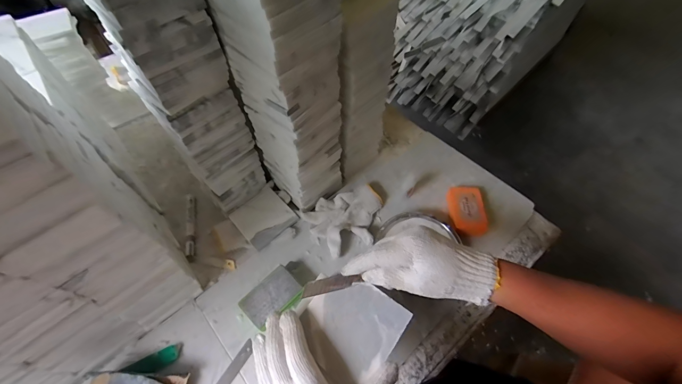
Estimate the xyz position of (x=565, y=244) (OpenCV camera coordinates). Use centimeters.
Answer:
(126.0, 29.7, 171.1)

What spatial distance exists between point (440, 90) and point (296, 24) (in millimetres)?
1568

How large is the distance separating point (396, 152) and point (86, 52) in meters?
0.709

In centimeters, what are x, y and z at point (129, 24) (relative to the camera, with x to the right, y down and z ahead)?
(-22.4, -17.7, 32.3)

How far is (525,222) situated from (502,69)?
4.081 ft

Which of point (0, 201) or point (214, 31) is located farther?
point (214, 31)

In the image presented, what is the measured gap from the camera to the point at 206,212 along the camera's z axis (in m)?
0.652

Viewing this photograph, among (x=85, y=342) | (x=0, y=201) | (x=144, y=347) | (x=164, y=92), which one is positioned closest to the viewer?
(x=0, y=201)

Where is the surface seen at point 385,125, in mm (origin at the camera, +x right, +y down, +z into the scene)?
(113, -166, 766)

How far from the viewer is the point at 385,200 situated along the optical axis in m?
0.643

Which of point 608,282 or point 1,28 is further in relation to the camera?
point 608,282

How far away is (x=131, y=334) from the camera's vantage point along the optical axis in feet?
1.614

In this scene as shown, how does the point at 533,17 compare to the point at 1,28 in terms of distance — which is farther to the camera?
the point at 533,17

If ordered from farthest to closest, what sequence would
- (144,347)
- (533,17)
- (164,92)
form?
(533,17) > (144,347) > (164,92)

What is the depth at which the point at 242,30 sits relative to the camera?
0.331 metres

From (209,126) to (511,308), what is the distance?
0.459 meters

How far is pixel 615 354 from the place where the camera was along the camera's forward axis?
30.2 cm

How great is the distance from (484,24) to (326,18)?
4.869 feet

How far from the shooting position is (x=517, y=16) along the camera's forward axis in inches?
55.13

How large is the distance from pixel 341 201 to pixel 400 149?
22.1 centimetres

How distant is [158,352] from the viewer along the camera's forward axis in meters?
0.479

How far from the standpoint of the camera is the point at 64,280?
0.355m

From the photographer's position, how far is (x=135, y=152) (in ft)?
2.435
